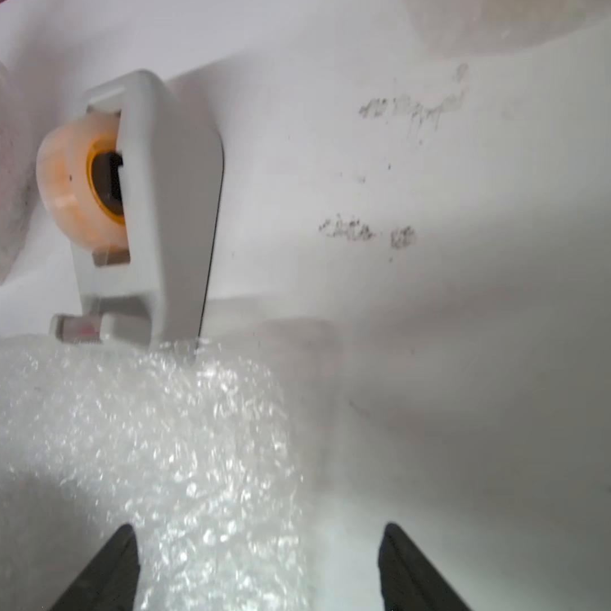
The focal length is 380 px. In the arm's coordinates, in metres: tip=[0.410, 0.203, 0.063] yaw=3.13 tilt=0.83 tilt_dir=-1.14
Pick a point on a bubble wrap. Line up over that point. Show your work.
Bubble wrap: pixel (46, 440)
Going straight down, the gripper lands at: (317, 512)
Gap right in the picture ≈ -0.149 m
Gap up in the picture ≈ 0.022 m
Picture right, in the arm's axes = (cos(yaw), sin(yaw)) = (cos(3.13), sin(3.13)) = (-1.000, 0.012)
Picture up, in the arm's axes = (-sin(yaw), cos(yaw)) = (-0.012, -1.000)
Move = gap right × picture right + gap up × picture up = -0.149 × (-1.000, 0.012) + 0.022 × (-0.012, -1.000) = (0.149, -0.024) m
Target = tip + move = (0.410, 0.203) + (0.149, -0.024) = (0.559, 0.179) m
Distance to move = √(0.149² + (-0.024)²) = 0.151 m
Lined up already (within 0.02 m)? 0.151 ≥ 0.02, so no
